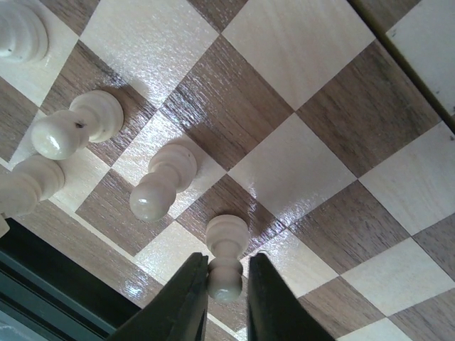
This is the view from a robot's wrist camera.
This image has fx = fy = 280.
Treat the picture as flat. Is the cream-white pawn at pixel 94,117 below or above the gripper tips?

Above

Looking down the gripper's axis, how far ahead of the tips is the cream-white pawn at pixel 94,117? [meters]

0.006 m

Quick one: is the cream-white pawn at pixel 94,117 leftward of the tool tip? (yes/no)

Yes

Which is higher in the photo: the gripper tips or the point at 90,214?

The point at 90,214

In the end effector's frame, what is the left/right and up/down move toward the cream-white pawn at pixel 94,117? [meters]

Left 0.040 m, up 0.051 m

